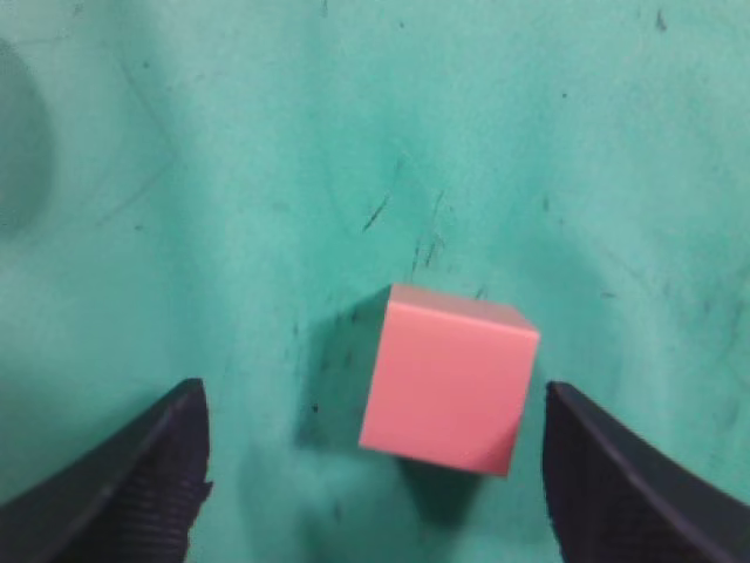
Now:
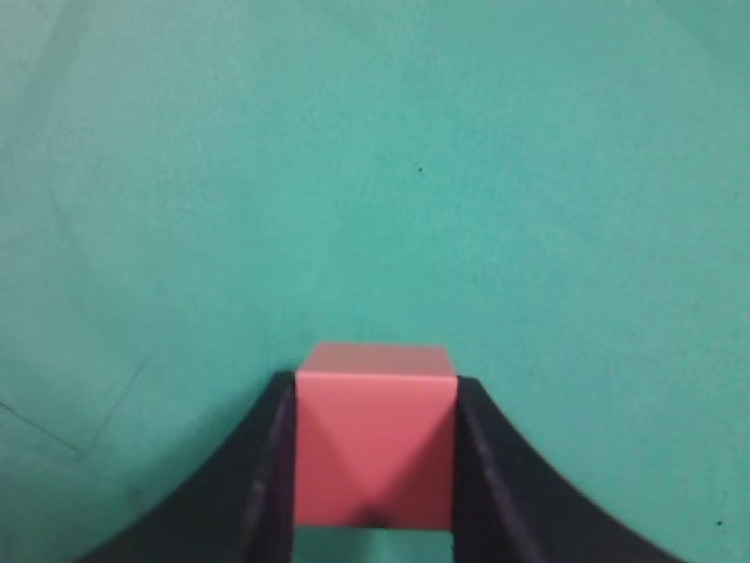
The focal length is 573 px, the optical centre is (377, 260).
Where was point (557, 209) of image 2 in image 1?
out of view
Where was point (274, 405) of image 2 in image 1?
on the gripper
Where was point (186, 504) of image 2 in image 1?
on the gripper
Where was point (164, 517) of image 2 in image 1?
on the gripper
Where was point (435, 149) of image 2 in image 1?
out of view
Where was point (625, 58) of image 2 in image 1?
out of view
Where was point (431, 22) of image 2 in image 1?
out of view
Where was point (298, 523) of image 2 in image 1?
on the gripper
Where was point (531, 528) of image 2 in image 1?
on the gripper
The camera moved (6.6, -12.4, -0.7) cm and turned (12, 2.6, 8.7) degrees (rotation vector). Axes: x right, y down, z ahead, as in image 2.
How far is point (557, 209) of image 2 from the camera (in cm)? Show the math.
Same point in image 1: out of view, so can't triangulate
Depth by eye ≈ 17.7 cm
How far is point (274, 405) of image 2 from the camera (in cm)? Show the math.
Same point in image 1: it moves with the camera, so can't triangulate
Depth by eye ≈ 10.2 cm
